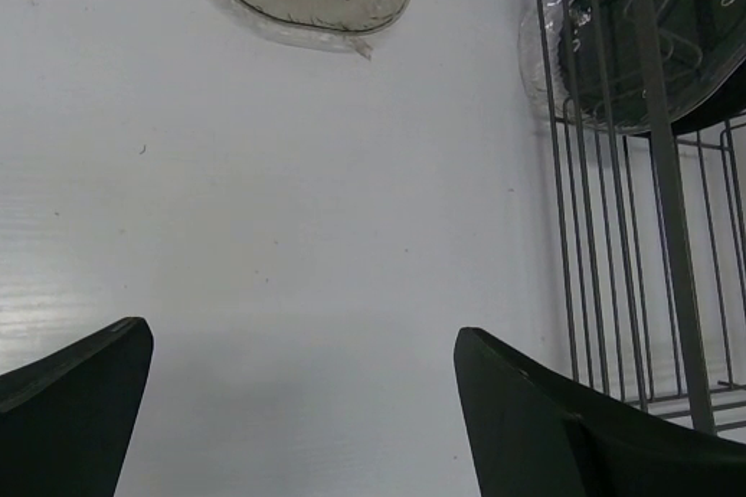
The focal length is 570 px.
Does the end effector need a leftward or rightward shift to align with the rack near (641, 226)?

right

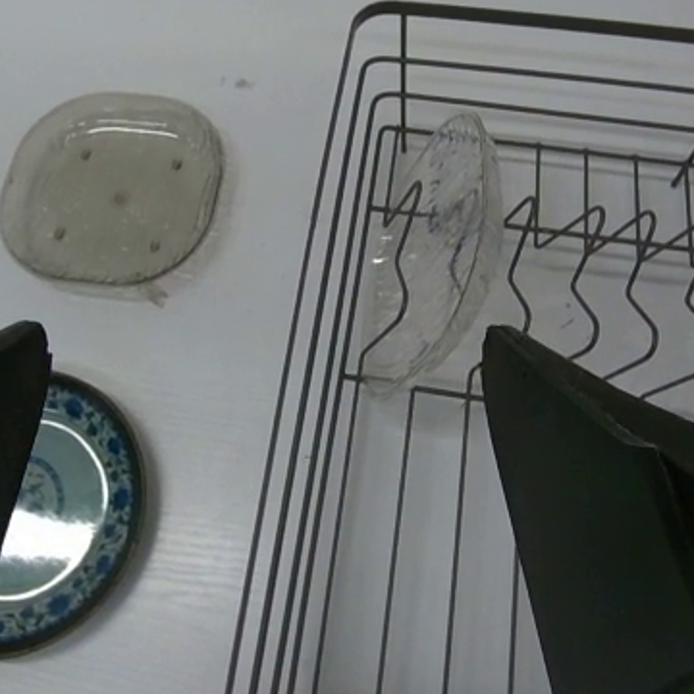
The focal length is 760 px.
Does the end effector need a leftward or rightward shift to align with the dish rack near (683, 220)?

right

